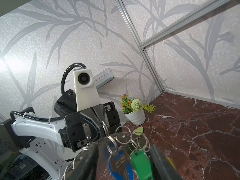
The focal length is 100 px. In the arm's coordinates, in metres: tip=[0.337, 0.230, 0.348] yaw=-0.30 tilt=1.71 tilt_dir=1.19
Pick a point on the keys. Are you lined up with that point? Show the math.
Keys: pixel (123, 162)
Spot straight below the gripper: (139, 174)
Error right in the image ≈ -0.011 m
Error up in the image ≈ 0.009 m
Image right, in the arm's axes = (cos(yaw), sin(yaw)) = (cos(-0.30), sin(-0.30)) = (0.955, -0.296)
Image up, in the arm's axes = (-sin(yaw), cos(yaw)) = (0.296, 0.955)
Move = error right × image right + error up × image up = -0.011 × (0.955, -0.296) + 0.009 × (0.296, 0.955) = (-0.008, 0.012) m
Target = tip + move = (0.337, 0.230) + (-0.008, 0.012) = (0.329, 0.242) m
Distance to move = √((-0.008)² + 0.012²) = 0.014 m
Lined up (within 0.02 m)? 0.014 < 0.02, so yes
